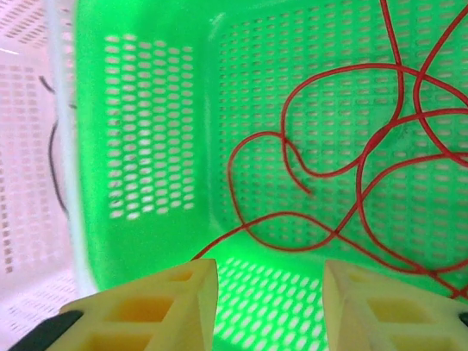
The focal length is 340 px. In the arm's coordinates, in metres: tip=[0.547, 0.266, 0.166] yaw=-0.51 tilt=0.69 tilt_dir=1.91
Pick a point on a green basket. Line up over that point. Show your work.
Green basket: pixel (196, 40)
Spot straight below the gripper: (386, 203)
Error right in the picture ≈ -0.143 m
Error up in the picture ≈ 0.119 m
Picture right, in the arm's axes = (cos(yaw), sin(yaw)) = (cos(-0.51), sin(-0.51)) = (0.873, -0.488)
Picture up, in the arm's axes = (-sin(yaw), cos(yaw)) = (0.488, 0.873)
Move = error right × picture right + error up × picture up = -0.143 × (0.873, -0.488) + 0.119 × (0.488, 0.873) = (-0.067, 0.174) m
New position = tip + move = (0.547, 0.266) + (-0.067, 0.174) = (0.480, 0.440) m
Length of the move = √((-0.067)² + 0.174²) = 0.186 m
Lined up before moving (within 0.02 m)? 0.186 ≥ 0.02, so no
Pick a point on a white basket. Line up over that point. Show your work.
White basket: pixel (19, 298)
Spot straight below the gripper: (386, 203)
Error right in the picture ≈ -0.377 m
Error up in the picture ≈ -0.135 m
Picture right, in the arm's axes = (cos(yaw), sin(yaw)) = (cos(-0.51), sin(-0.51)) = (0.873, -0.488)
Picture up, in the arm's axes = (-sin(yaw), cos(yaw)) = (0.488, 0.873)
Move = error right × picture right + error up × picture up = -0.377 × (0.873, -0.488) + (-0.135) × (0.488, 0.873) = (-0.395, 0.066) m
New position = tip + move = (0.547, 0.266) + (-0.395, 0.066) = (0.152, 0.332) m
Length of the move = √((-0.395)² + 0.066²) = 0.400 m
Lined up before moving (within 0.02 m)? 0.400 ≥ 0.02, so no
